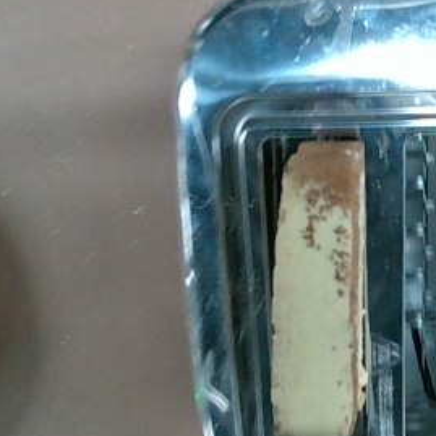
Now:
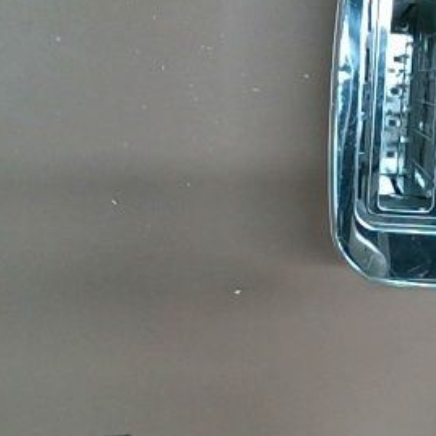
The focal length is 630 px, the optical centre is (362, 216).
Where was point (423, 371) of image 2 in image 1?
out of view
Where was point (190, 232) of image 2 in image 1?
[77, 399]
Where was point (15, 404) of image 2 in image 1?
out of view
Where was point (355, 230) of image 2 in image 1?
out of view
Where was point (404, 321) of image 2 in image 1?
out of view
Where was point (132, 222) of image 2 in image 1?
out of view
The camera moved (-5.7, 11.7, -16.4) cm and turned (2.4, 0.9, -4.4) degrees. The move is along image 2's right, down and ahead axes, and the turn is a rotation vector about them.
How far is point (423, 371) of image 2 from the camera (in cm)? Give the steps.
In image 1: out of view, so can't triangulate
Depth ≈ 63.7 cm
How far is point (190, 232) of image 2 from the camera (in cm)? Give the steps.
In image 1: (77, 399)
Lens distortion: small
With the camera's turn undone = (77, 399) rotated by (-2.4, -0.9, 4.4) degrees = (47, 406)
Shift in y = 406 - 232 = 174 px
Pixels from centre = 406 - 216 = 190 px
Depth = (focal length · move down - pixels from centre · move ahead) / shift = (630 · 11.7 - 190 · (-16.4)) / 174 = (7371 - (-3116)) / 174 = 10487 / 174 = 60.3 cm
